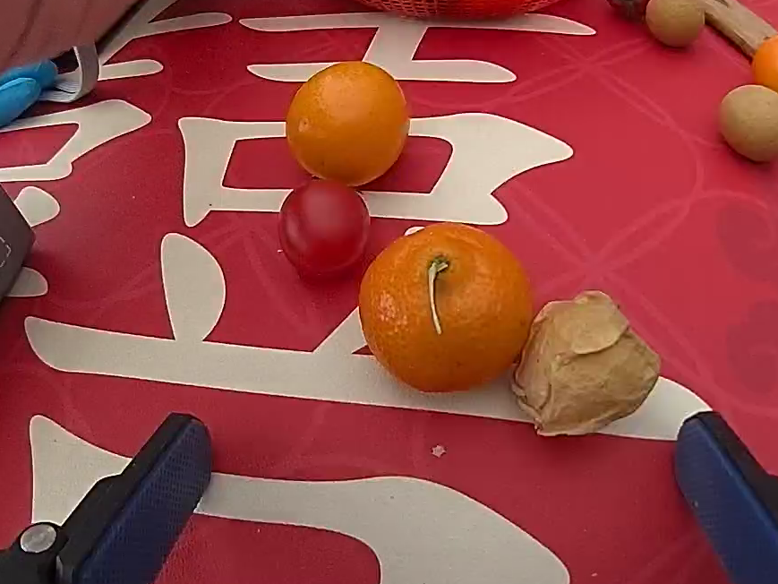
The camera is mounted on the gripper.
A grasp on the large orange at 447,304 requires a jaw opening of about 1.3 in.
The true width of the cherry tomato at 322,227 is 0.9 in.
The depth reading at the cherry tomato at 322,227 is 4.9 in.
